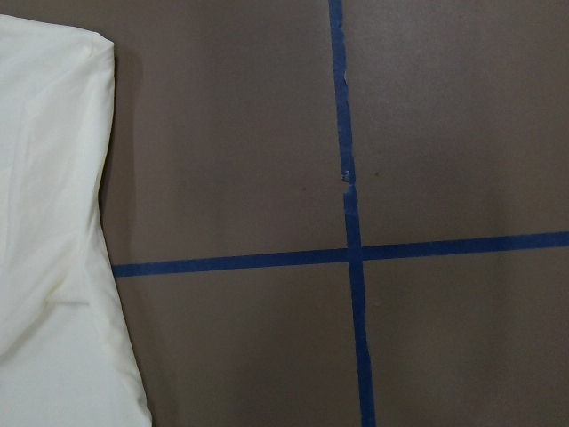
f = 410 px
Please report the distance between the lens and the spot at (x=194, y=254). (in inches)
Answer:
13 in.
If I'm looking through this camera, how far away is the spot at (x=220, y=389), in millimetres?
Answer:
312 mm.
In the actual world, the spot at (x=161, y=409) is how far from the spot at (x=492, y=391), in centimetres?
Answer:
24 cm.
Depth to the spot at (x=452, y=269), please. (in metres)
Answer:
0.29 m.
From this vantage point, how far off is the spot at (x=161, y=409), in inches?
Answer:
13 in.
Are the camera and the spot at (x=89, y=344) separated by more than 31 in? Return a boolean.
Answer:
False
